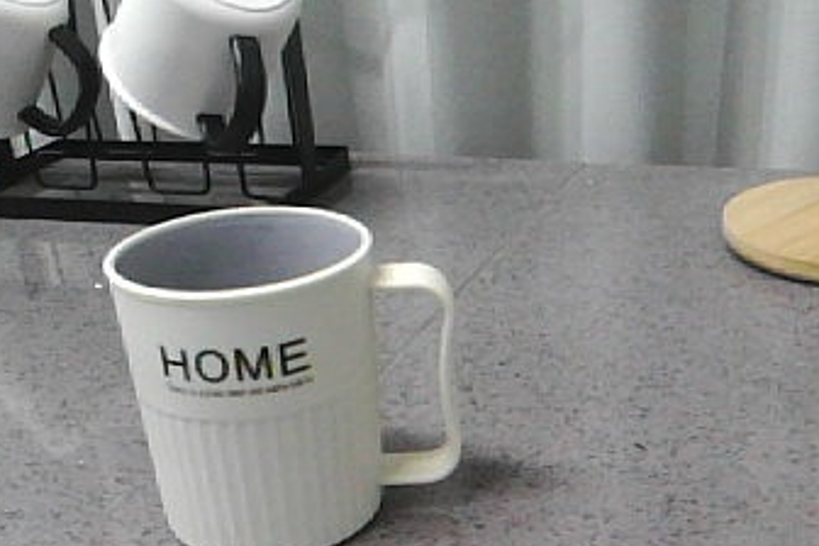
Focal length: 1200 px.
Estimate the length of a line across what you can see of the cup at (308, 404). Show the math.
True size: about 11.4 cm
Edge pixels: (258, 208), (343, 539)
Apparent size = sqrt((343 - 258)^2 + (539 - 208)^2) = 342 px
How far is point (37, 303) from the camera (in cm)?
61.8
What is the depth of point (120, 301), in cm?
35.9
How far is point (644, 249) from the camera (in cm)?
62.8
